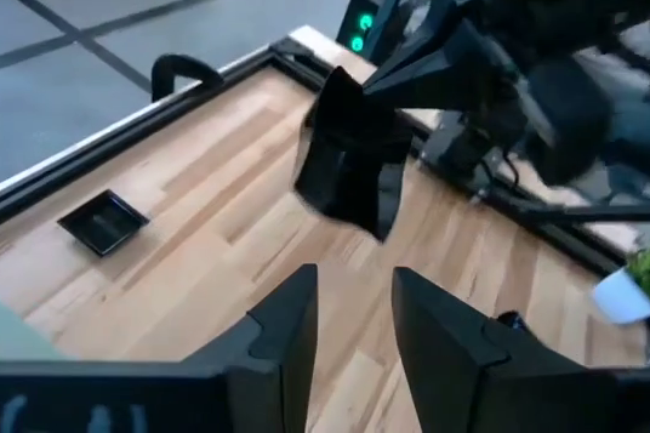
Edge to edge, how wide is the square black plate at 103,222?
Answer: Looks like 59 millimeters.
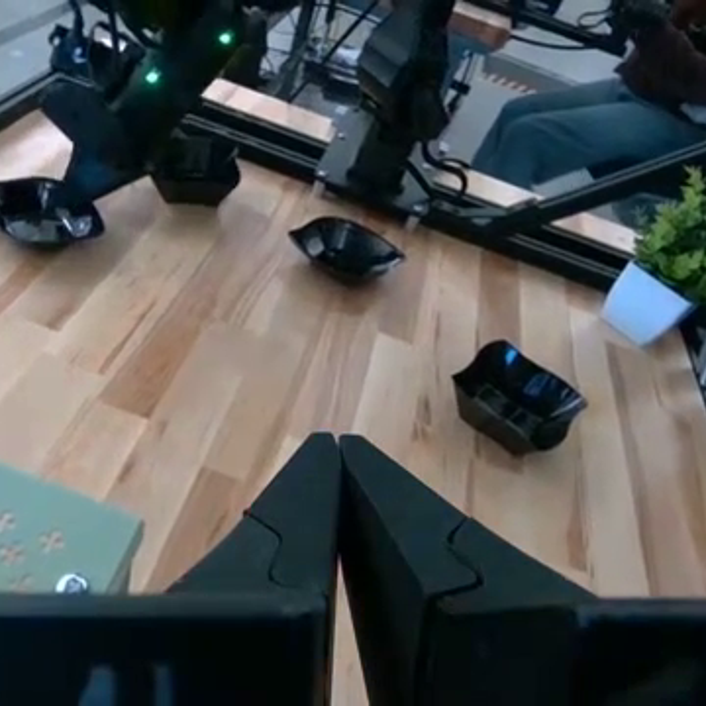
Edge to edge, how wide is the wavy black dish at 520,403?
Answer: Looks like 87 millimeters.
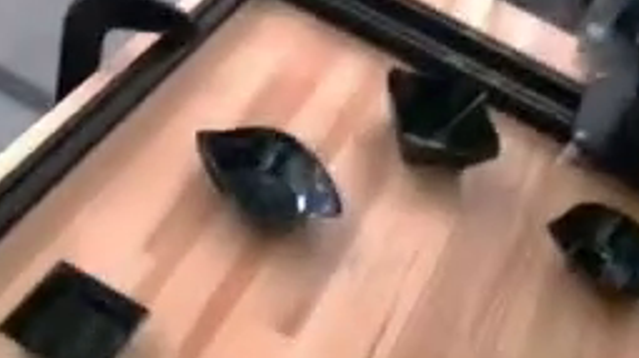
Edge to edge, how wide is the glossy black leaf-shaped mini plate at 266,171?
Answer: Looks like 82 millimeters.
